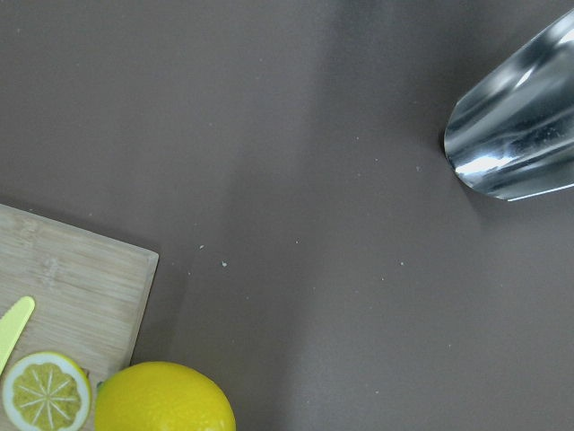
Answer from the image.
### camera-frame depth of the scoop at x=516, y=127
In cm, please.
24.9 cm

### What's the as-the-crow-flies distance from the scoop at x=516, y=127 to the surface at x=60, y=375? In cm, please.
33.0 cm

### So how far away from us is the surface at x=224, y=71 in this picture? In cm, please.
28.4 cm

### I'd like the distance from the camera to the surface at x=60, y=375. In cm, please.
27.4 cm

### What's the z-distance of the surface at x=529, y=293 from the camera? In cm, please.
27.1 cm

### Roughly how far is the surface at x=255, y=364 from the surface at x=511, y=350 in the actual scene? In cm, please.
17.1 cm

